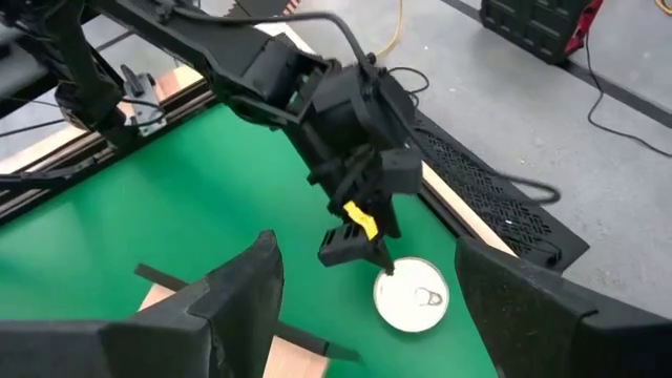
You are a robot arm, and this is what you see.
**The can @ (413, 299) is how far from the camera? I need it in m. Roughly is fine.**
Around 0.39 m.

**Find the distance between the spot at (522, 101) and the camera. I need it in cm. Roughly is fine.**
Approximately 155 cm.

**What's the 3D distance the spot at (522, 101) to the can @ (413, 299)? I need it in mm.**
Straight line: 1478 mm.

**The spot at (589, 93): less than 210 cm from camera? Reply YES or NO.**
YES.

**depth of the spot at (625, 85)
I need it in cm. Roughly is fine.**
Close to 149 cm.

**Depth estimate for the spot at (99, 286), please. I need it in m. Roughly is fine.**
Maybe 0.52 m.

